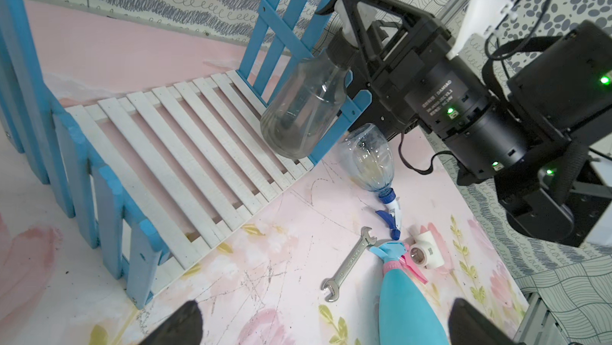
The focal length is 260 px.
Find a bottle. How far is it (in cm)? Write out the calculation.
Pixel: (300, 113)
Edges: (274, 150), (350, 44)
Apparent span = sqrt((350 - 274)^2 + (150 - 44)^2) = 130 px
True span ≈ 15.9 cm
Distance from the camera = focal length * true span / apparent span = 260 * 15.9 / 130 = 31.8 cm
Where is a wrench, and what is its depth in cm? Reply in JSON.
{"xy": [331, 283], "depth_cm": 36.2}
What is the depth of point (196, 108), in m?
0.37
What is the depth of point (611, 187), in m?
0.22
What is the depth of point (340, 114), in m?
0.39
